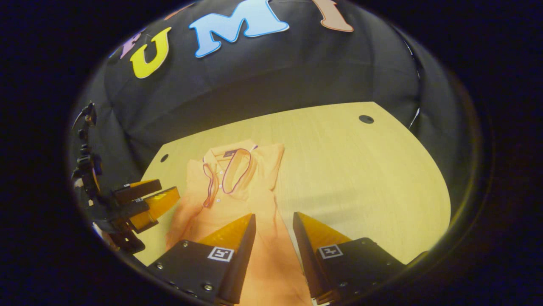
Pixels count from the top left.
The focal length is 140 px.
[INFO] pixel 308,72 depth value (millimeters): 440
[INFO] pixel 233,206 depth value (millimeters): 255
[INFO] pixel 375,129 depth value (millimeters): 362
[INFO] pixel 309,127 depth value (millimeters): 443
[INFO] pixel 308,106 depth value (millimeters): 563
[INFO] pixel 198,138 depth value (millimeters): 567
